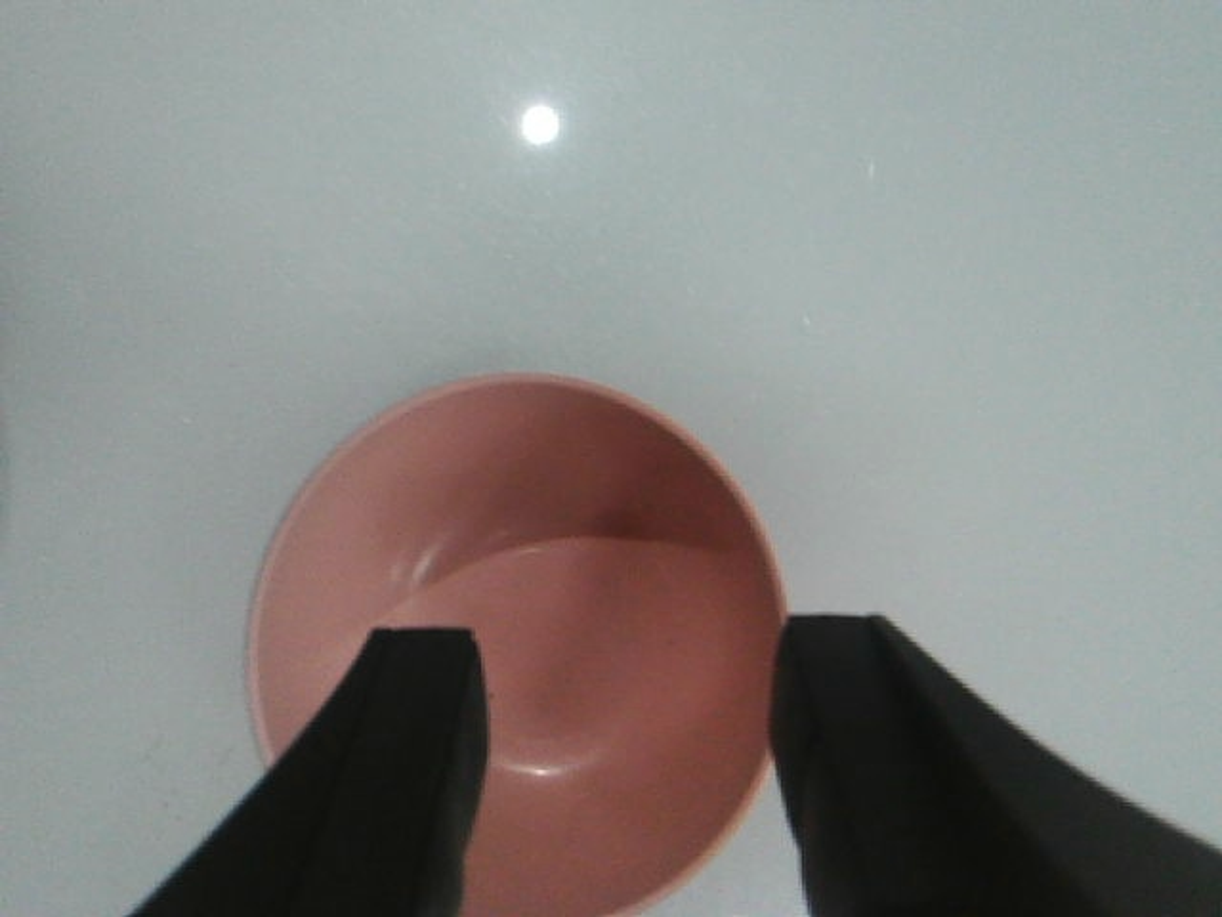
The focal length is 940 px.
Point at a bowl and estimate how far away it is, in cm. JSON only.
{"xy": [541, 514], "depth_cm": 28.1}
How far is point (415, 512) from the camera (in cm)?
27.6
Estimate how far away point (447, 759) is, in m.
0.084
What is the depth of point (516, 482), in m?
0.275
